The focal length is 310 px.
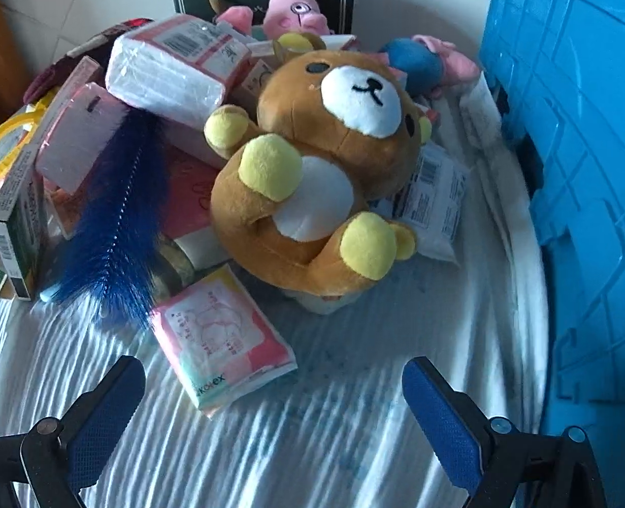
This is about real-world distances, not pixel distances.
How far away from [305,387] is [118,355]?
165mm

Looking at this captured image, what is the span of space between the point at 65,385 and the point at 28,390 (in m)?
0.055

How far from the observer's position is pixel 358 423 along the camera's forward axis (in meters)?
0.214

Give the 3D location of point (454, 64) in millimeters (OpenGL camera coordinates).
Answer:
(218, 278, -368)

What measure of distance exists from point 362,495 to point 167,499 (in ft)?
0.499

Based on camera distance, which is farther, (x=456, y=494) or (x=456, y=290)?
(x=456, y=290)

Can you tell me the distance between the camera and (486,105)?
0.334 metres

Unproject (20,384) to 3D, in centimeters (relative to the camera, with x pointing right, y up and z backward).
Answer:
(-29.3, -13.3, -19.3)

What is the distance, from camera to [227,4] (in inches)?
12.82

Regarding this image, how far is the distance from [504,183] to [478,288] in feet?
0.394

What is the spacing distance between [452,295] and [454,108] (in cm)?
30.4

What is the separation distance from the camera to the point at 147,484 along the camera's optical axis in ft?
0.566

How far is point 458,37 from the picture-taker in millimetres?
468

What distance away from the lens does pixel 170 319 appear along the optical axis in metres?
0.182

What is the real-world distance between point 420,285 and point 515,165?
165mm

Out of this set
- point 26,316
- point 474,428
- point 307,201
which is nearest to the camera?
point 474,428

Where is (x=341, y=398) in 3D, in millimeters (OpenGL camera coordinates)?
(25, -111, -224)

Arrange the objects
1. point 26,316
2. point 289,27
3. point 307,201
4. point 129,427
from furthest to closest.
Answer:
point 289,27
point 26,316
point 129,427
point 307,201

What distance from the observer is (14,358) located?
0.205 m

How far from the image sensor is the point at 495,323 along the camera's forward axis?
251 mm

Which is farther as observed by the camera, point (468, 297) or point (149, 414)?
point (468, 297)

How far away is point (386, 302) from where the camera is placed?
26.6 cm

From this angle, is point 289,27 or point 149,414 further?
point 289,27
